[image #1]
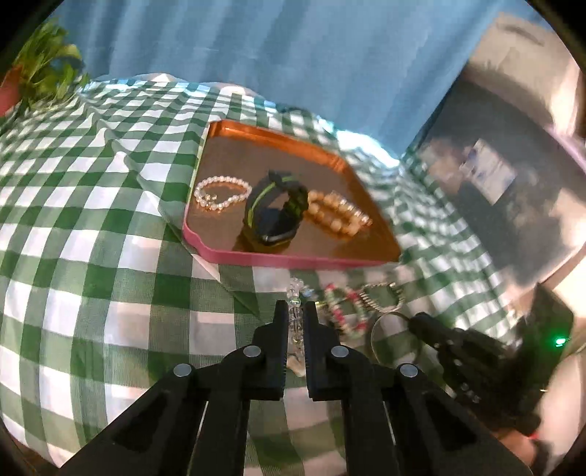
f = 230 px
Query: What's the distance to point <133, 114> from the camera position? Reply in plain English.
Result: Maybe 10.0 inches.
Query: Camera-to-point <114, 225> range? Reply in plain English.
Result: About 5.8 inches.
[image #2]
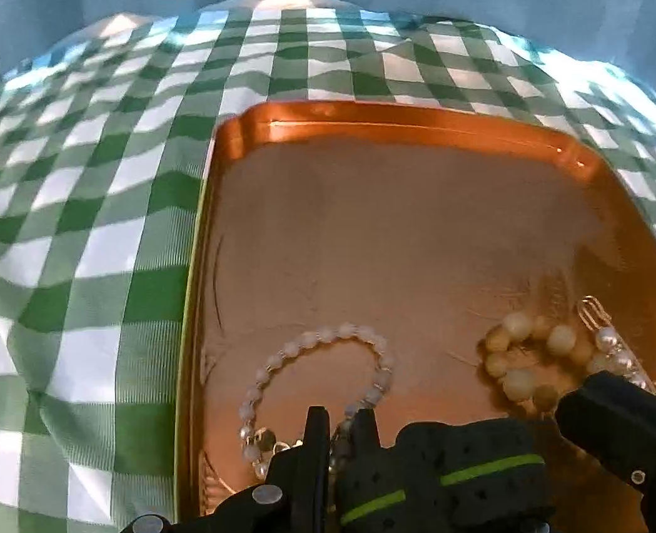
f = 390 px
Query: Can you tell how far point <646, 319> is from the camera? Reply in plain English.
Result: Its depth is about 6.2 inches.
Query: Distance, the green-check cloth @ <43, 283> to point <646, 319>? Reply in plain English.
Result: The distance is about 12.4 inches.
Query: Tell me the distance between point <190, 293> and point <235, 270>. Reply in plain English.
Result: It comes to 1.2 inches.
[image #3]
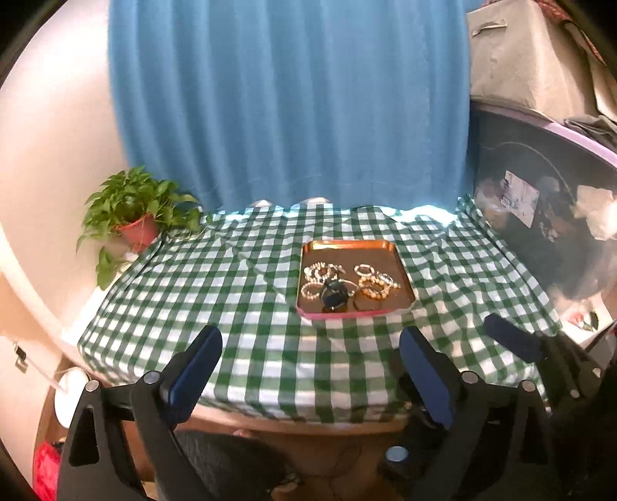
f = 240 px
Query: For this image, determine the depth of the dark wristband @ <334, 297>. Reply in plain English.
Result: Roughly 19.5 inches.
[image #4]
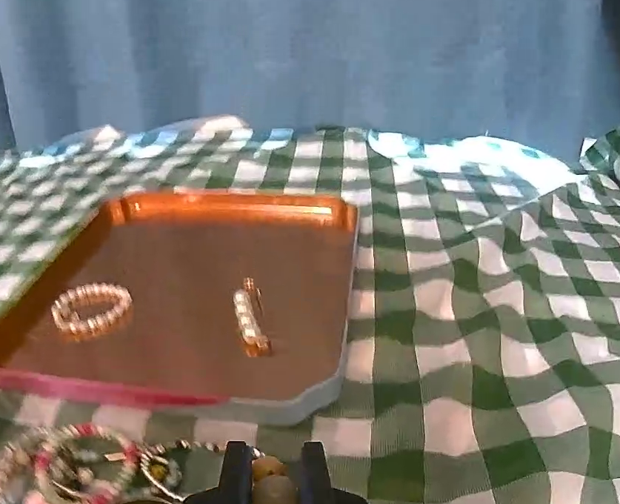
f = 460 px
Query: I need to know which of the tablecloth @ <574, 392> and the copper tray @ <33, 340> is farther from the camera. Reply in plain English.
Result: My answer is the copper tray.
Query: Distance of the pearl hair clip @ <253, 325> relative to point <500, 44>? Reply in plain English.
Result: About 17.9 inches.
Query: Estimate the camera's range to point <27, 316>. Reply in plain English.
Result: Roughly 11.9 inches.
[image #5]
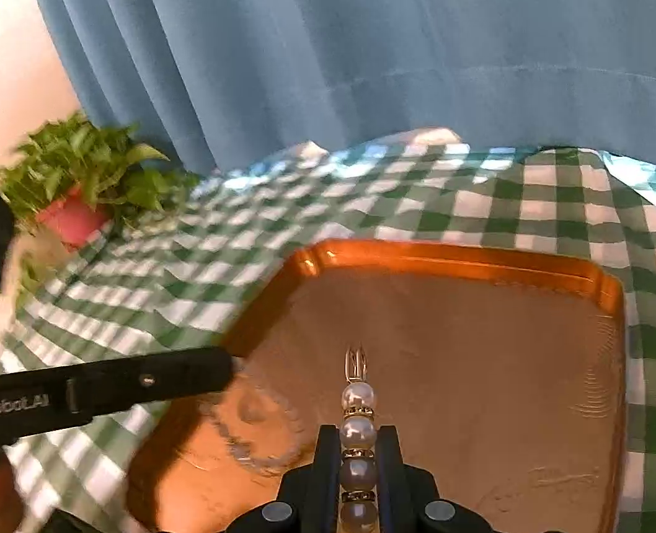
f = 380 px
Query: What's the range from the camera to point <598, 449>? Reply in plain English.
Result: Roughly 5.0 inches from the viewpoint.
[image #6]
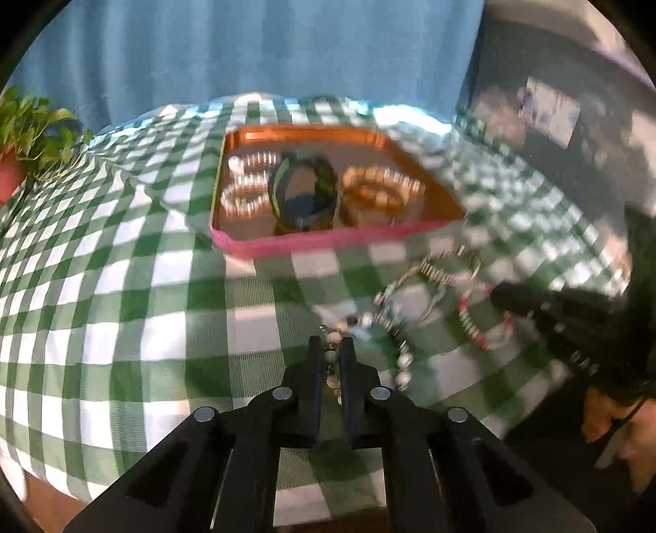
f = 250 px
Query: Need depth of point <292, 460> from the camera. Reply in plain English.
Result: Depth: 4.1 inches.
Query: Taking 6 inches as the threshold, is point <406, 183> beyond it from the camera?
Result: yes
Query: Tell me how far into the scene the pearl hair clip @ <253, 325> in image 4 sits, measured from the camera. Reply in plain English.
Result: It's about 10.9 inches away.
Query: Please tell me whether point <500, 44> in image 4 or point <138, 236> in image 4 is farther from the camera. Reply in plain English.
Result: Point <500, 44> in image 4 sits farther back.
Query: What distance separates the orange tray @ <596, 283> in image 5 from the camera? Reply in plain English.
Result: Looks like 7.9 inches.
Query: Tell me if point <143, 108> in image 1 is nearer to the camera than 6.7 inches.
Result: no
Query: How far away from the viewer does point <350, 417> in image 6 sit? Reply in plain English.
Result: I'd say 2.5 inches.
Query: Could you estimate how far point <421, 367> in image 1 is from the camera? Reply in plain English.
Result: Roughly 7.3 inches from the viewpoint.
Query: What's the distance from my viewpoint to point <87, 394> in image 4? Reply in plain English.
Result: 9.0 inches.
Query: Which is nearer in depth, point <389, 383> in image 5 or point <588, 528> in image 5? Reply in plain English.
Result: The closer one is point <588, 528> in image 5.
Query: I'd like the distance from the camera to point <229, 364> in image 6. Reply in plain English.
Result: Point <229, 364> in image 6 sits about 5.2 inches away.
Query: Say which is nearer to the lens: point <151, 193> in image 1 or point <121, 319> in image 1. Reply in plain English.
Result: It looks like point <121, 319> in image 1 is nearer.
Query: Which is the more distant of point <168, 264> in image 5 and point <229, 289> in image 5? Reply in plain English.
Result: Point <168, 264> in image 5 is deeper.
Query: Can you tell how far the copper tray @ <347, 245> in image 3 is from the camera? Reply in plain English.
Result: Close to 25.6 inches.
